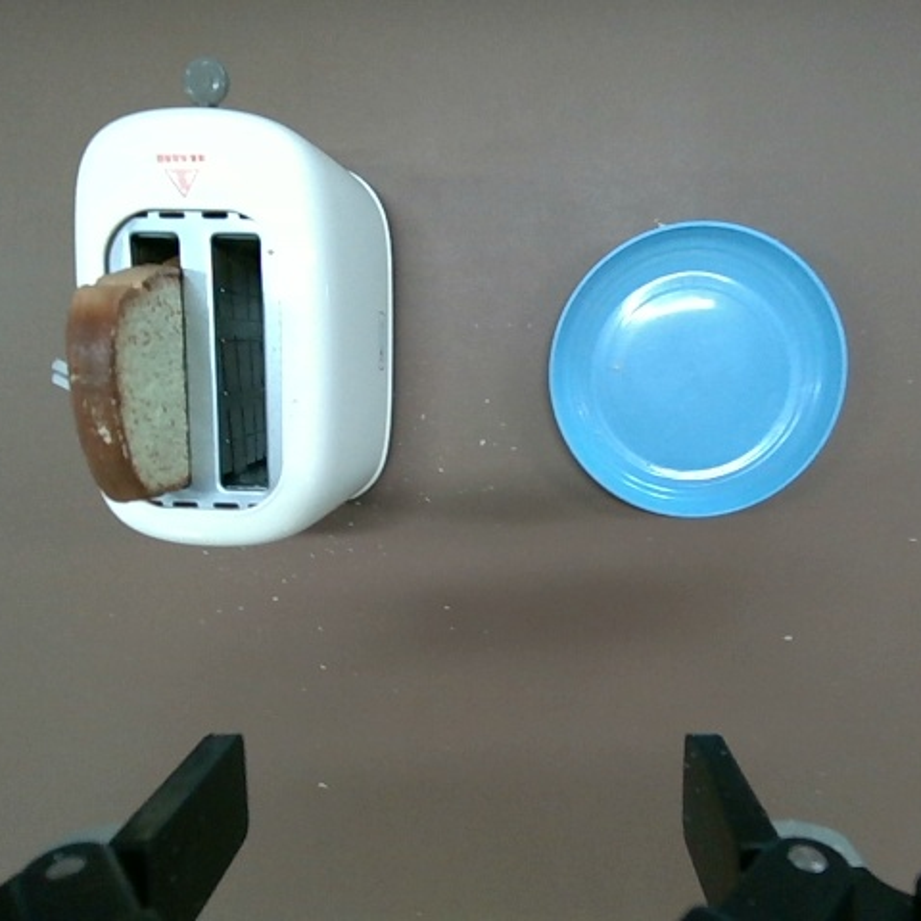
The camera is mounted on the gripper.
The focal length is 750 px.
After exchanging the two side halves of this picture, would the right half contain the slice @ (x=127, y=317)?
yes
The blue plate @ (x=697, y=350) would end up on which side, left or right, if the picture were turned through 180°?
left
